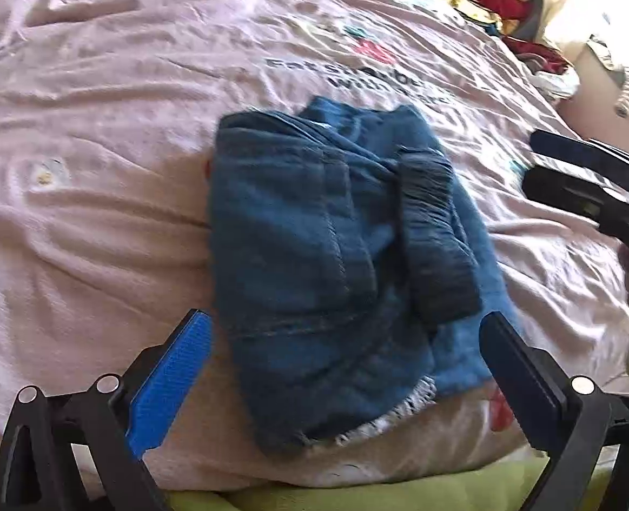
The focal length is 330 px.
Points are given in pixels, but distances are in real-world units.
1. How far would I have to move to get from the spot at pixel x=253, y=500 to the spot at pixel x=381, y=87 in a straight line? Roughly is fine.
37 cm
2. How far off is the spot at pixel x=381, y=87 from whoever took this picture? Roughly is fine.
31 cm
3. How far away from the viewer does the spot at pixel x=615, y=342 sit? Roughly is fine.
26 cm
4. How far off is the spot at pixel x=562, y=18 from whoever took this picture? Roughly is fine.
107 cm
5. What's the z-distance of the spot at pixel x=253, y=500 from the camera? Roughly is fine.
13 cm
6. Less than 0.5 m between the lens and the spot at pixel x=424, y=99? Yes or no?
yes
